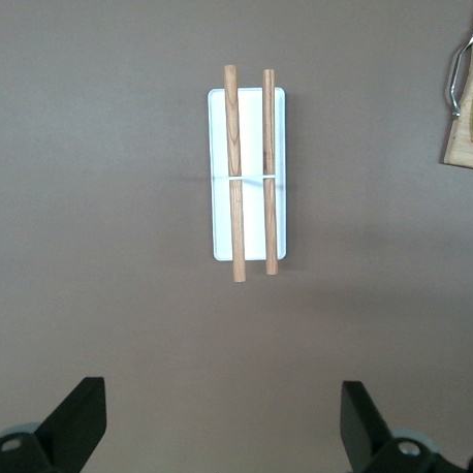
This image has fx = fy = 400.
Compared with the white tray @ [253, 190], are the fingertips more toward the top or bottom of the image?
bottom
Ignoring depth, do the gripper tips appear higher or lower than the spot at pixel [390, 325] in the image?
lower
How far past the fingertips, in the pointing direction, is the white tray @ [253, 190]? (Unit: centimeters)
38.2
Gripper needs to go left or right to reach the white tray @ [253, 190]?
right
